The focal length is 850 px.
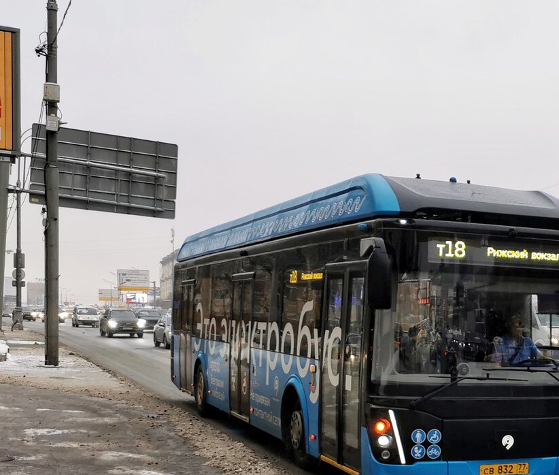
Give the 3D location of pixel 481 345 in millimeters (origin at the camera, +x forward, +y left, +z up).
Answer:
(7384, -1779, -948)

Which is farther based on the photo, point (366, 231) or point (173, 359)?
point (173, 359)

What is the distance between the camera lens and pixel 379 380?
23.7ft

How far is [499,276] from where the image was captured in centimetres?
753

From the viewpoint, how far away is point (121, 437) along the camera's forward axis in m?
11.0

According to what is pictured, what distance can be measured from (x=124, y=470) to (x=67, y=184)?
23.7m

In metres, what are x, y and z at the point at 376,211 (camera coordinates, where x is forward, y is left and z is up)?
(7.50, -0.86, 0.23)

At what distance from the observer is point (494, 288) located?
295 inches

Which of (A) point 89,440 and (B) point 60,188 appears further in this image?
(B) point 60,188

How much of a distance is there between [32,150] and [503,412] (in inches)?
1040

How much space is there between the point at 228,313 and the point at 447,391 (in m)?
5.43

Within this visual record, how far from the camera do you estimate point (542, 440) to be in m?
7.48

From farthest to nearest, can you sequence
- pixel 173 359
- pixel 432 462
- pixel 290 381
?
1. pixel 173 359
2. pixel 290 381
3. pixel 432 462

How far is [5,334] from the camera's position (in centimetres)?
4240

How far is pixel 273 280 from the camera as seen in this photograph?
1028 centimetres

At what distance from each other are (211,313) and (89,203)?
19.5 metres

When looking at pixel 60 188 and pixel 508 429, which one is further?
pixel 60 188

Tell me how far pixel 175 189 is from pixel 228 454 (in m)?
24.1

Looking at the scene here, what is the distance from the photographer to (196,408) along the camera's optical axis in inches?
595

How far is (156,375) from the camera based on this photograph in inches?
889

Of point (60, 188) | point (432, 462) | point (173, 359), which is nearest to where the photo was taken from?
point (432, 462)

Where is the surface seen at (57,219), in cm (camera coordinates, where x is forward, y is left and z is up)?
(2253, 581, 47)

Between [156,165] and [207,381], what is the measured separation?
20.4 metres
